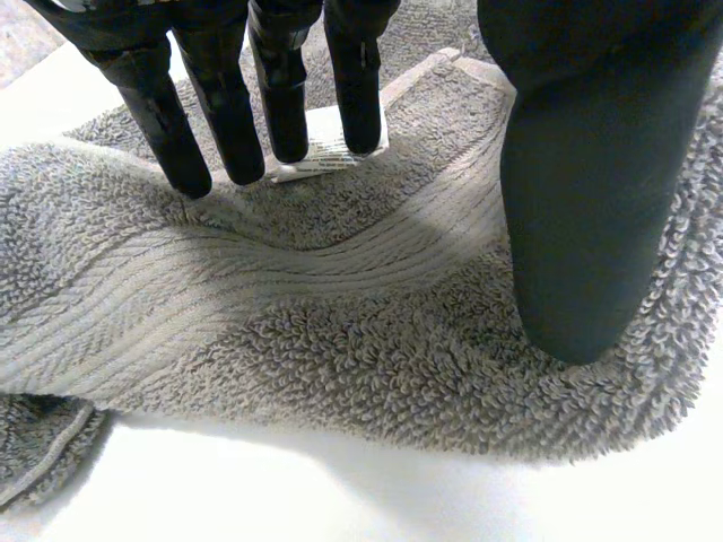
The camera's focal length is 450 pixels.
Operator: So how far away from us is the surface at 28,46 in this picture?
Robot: Approximately 54.7cm
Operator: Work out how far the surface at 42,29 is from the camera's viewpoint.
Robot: Approximately 55.1cm
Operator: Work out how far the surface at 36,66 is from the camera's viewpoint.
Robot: Approximately 55.4cm
